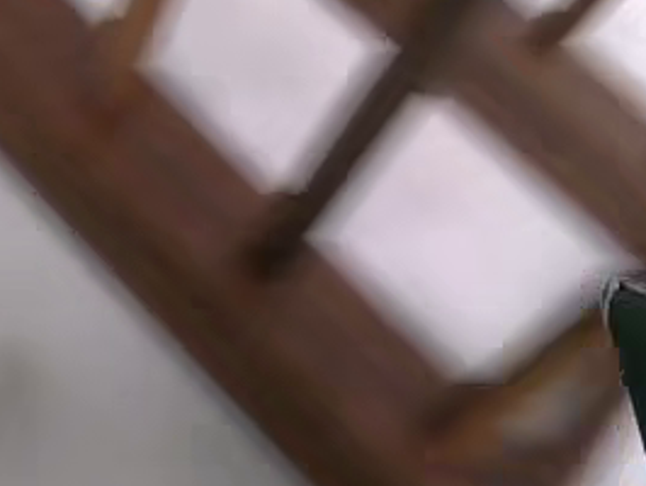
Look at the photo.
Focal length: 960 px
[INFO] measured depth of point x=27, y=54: 15 cm
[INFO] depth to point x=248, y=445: 14 cm
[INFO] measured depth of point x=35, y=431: 13 cm
